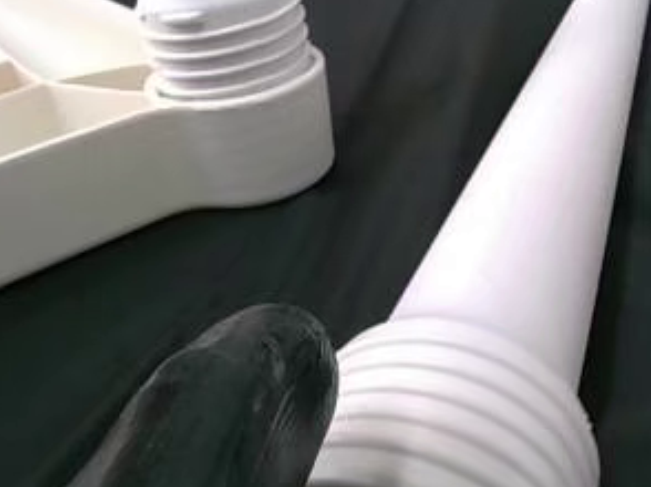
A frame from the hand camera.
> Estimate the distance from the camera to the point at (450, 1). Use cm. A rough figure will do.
Approximately 39 centimetres.
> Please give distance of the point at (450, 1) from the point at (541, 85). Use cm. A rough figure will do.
About 16 centimetres, straight-line.
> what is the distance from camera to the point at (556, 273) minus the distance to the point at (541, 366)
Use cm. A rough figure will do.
I'd say 4 centimetres.
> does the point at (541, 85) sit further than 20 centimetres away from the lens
yes
